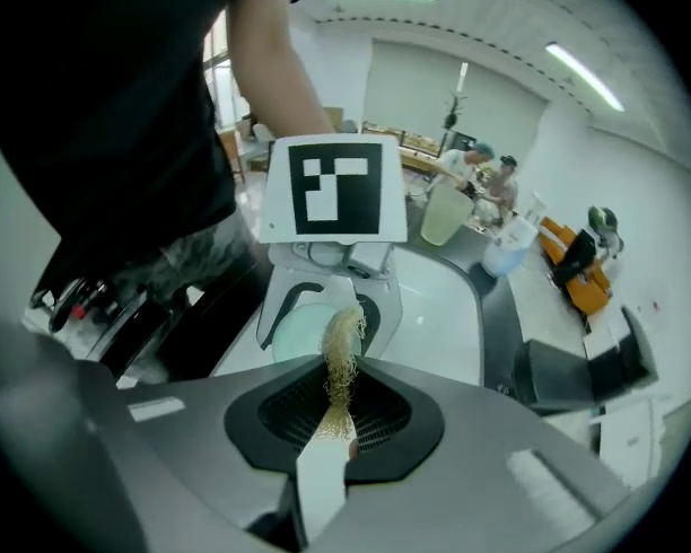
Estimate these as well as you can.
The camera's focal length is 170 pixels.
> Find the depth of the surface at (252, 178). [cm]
I'd estimate 213.6cm.
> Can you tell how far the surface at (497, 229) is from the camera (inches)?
That's 80.7in.
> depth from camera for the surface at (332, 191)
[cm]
9.1cm.
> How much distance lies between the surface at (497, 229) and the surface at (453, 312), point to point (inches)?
114.3in or so.
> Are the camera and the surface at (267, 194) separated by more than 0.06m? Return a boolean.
true
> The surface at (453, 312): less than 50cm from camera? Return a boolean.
true
